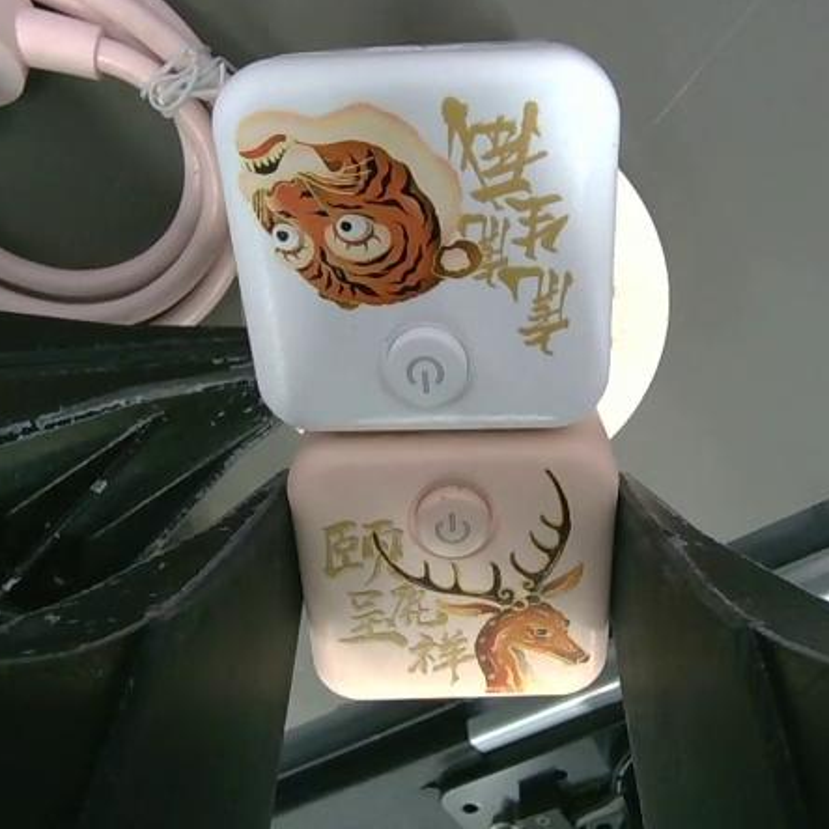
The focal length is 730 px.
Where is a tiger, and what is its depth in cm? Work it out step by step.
Location: (413, 241)
Edges: (276, 135), (417, 296)
Size in pixels = sqrt((417 - 276)^2 + (296 - 135)^2) = 214 px
True size: about 3.0 cm
Depth = focal length * true size / size in pixels = 730 * 3.0 / 214 = 10.2 cm
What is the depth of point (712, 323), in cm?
20.9
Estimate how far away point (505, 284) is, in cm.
11.0
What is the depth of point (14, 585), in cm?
14.9
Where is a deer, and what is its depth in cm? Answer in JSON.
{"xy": [527, 643], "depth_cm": 13.2}
